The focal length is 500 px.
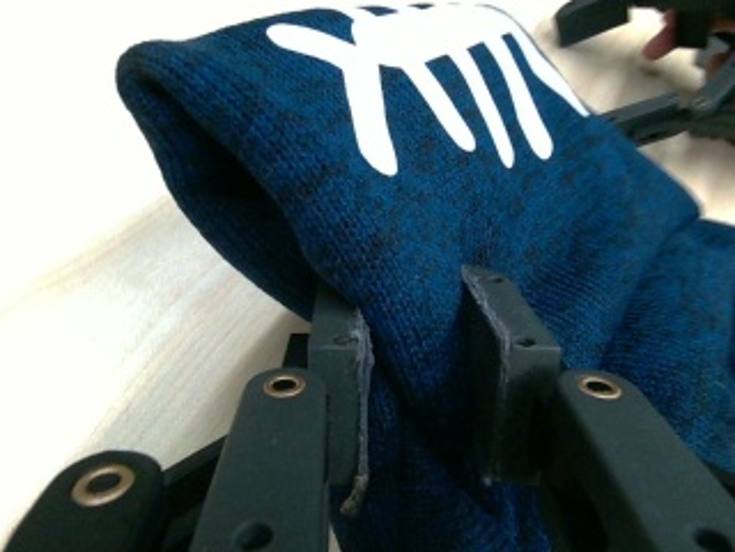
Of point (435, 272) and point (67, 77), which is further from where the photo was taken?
point (67, 77)

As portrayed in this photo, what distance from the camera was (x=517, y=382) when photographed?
0.076 m

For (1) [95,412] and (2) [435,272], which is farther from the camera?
(1) [95,412]

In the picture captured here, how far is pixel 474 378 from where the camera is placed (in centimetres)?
9.2

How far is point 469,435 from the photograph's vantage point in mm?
92

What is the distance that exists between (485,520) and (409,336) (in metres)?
0.036

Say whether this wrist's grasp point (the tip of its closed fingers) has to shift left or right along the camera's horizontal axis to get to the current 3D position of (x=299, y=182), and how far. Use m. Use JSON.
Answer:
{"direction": "left", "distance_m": 0.021}

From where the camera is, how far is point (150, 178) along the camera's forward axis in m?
0.182

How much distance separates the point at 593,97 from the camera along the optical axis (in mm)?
284

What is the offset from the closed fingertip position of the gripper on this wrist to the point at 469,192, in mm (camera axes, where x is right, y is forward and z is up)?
(17, 16, 29)

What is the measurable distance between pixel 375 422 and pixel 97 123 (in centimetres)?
16.5

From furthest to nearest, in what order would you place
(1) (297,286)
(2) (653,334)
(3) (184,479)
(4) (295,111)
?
(2) (653,334), (1) (297,286), (4) (295,111), (3) (184,479)

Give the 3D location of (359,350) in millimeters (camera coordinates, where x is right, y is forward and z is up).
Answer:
(-1, 78, -12)

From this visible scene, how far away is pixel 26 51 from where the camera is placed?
194 millimetres

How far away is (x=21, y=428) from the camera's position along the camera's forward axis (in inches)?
5.31

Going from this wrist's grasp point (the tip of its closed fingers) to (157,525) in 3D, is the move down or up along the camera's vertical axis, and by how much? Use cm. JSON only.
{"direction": "down", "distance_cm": 2.1}

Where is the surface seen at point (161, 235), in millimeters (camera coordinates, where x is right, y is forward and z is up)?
(-71, 173, 14)

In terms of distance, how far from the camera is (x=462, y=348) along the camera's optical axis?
0.306 feet

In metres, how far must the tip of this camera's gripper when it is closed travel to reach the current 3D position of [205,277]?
0.086

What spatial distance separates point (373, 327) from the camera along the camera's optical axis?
0.088m

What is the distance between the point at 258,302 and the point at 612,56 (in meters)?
0.277

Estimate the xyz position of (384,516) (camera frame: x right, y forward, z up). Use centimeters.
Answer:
(0.3, 9.0, -4.4)

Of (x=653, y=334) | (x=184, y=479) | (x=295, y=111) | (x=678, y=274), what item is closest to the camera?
(x=184, y=479)

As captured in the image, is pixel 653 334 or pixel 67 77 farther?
pixel 67 77

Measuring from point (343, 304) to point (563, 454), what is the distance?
1.69 inches

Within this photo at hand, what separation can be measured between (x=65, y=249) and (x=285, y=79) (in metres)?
0.113

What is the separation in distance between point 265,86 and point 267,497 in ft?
0.215
